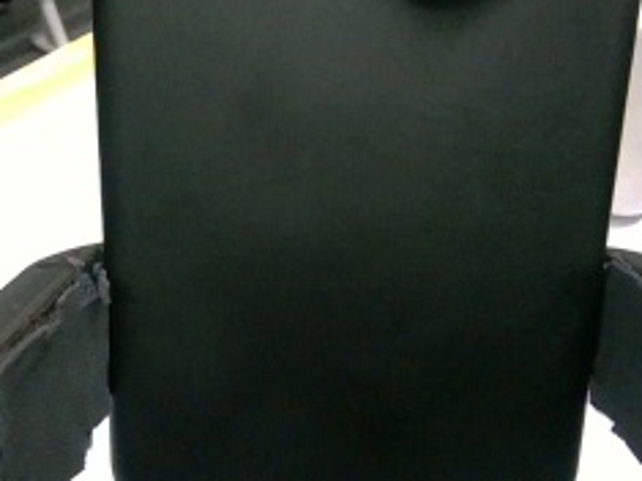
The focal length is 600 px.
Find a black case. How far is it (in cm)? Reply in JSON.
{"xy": [361, 121], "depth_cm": 8.7}
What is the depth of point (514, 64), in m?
0.085
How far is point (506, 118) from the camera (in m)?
0.087
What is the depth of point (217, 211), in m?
0.088
